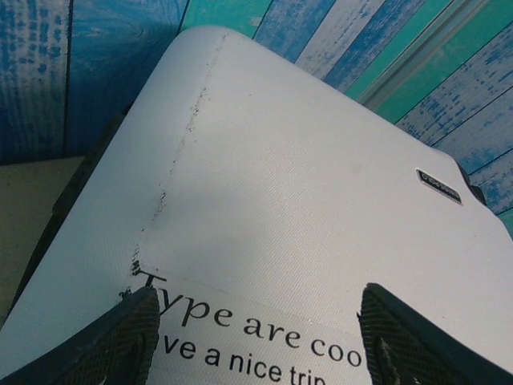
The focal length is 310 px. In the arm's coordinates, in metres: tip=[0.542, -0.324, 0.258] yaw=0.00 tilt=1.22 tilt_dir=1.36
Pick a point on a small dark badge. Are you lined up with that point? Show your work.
Small dark badge: at (439, 186)
Going straight down, the gripper lands at: (210, 334)
Error right in the picture ≈ 0.198 m
Error up in the picture ≈ 0.146 m
Picture right, in the arm's axes = (cos(yaw), sin(yaw)) = (cos(0.00), sin(0.00)) = (1.000, 0.000)
Picture up, in the arm's axes = (-sin(yaw), cos(yaw)) = (0.000, 1.000)
Move = error right × picture right + error up × picture up = 0.198 × (1.000, 0.000) + 0.146 × (0.000, 1.000) = (0.198, 0.146) m
Target = tip + move = (0.542, -0.324) + (0.198, 0.146) = (0.740, -0.178) m
Distance to move = √(0.198² + 0.146²) = 0.246 m
Lined up (within 0.02 m)? 0.246 ≥ 0.02, so no
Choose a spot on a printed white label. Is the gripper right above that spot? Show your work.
Printed white label: at (264, 333)
Going straight down, the gripper lands at: (210, 334)
Error right in the picture ≈ 0.024 m
Error up in the picture ≈ 0.003 m
Picture right, in the arm's axes = (cos(yaw), sin(yaw)) = (cos(0.00), sin(0.00)) = (1.000, 0.000)
Picture up, in the arm's axes = (-sin(yaw), cos(yaw)) = (0.000, 1.000)
Move = error right × picture right + error up × picture up = 0.024 × (1.000, 0.000) + 0.003 × (0.000, 1.000) = (0.024, 0.003) m
Target = tip + move = (0.542, -0.324) + (0.024, 0.003) = (0.566, -0.321) m
Distance to move = √(0.024² + 0.003²) = 0.024 m
Lined up (within 0.02 m)? 0.024 ≥ 0.02, so no
